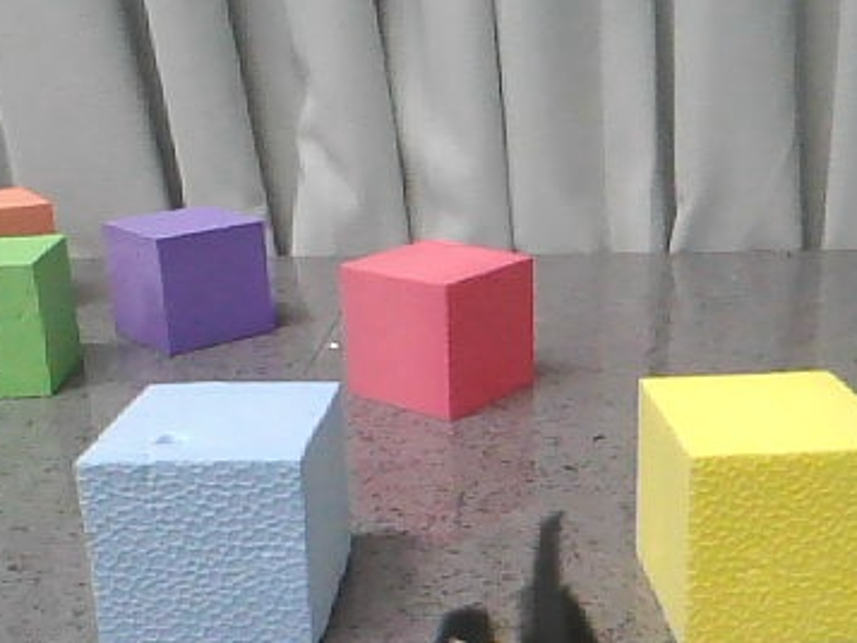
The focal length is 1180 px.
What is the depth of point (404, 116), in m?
0.769
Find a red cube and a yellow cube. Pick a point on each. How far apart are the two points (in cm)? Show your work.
Red cube: pixel (435, 313), depth ≈ 48.1 cm
Yellow cube: pixel (771, 488), depth ≈ 30.7 cm
Difference in the image plane ≈ 11.0 cm
Depth difference = 48.1 - 30.7 = 17.4 cm
Straight-line distance = √(difference in the image plane² + depth difference²) = √(11.0² + 17.4²) = 20.6 cm
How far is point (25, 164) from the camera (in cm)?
77.1
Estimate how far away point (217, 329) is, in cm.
59.9
